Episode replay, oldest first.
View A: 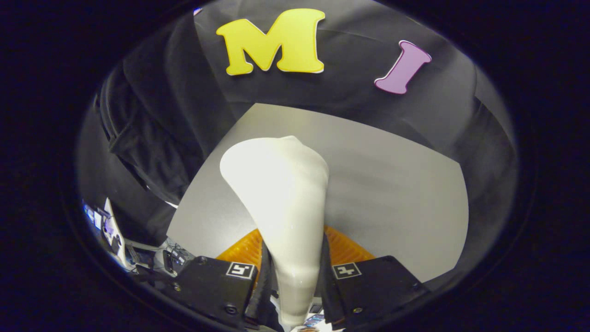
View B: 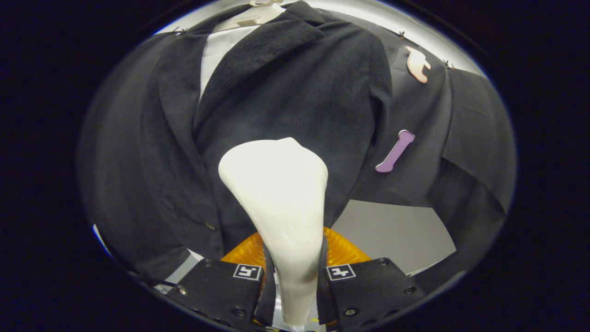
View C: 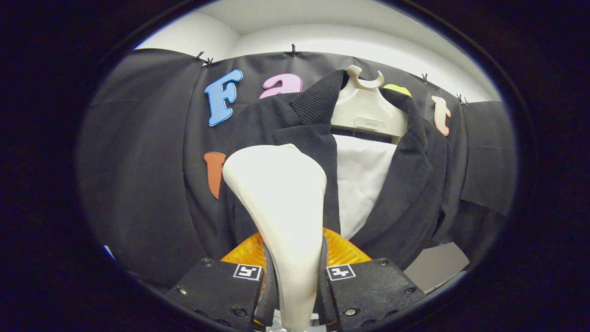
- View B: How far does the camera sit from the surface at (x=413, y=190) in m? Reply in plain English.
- It's 0.724 meters away.
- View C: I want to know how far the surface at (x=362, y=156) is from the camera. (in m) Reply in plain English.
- Roughly 0.169 meters from the viewpoint.
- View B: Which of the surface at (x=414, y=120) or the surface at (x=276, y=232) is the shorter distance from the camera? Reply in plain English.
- the surface at (x=276, y=232)
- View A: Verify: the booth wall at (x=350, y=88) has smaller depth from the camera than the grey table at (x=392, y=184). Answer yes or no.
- no
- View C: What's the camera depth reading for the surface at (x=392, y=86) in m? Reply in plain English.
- Estimated at 0.502 meters.
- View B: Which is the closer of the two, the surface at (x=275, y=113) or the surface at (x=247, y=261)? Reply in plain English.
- The surface at (x=247, y=261) sits closer.
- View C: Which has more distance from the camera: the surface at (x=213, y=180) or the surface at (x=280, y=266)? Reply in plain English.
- The surface at (x=213, y=180) is the more distant one.
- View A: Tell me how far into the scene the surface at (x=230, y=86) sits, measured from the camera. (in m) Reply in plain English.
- I'd estimate 0.462 meters.
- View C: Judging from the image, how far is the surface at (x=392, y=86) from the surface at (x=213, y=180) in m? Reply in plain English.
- Roughly 1.063 meters in a straight line.
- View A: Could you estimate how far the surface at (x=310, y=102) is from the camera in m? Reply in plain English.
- 0.520 meters from the camera.
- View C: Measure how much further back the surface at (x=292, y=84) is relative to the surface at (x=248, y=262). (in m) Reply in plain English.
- By about 0.524 meters.
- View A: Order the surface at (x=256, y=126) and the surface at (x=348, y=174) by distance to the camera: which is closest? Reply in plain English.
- The nearer one is the surface at (x=348, y=174).
